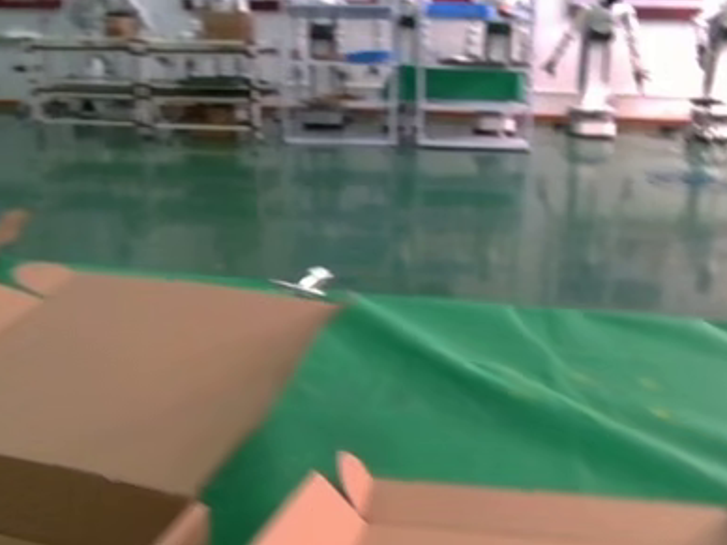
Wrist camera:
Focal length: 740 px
Depth to pixel (107, 58), please. Around 5.86 metres.
What depth would a depth sensor at the camera report for pixel (242, 250)? Around 3.20 metres.
Please tell me the depth of pixel (203, 259) as seen from the camera. Around 3.09 metres.
